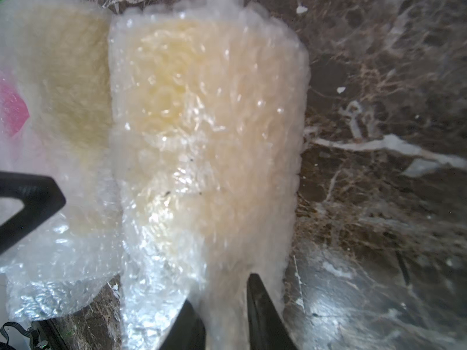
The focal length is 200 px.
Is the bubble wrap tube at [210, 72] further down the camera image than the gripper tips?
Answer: no
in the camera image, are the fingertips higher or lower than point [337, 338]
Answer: higher
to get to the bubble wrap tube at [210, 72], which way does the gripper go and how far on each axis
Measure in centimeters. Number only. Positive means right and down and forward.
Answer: [-0.7, -8.7, 1.2]
